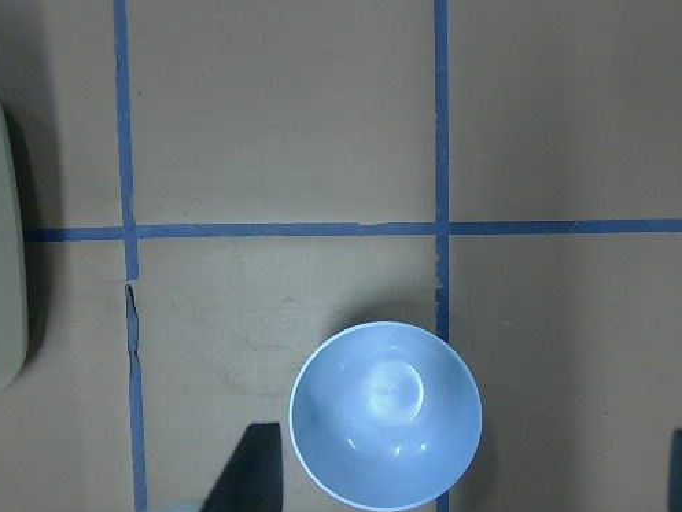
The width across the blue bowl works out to 13 cm.
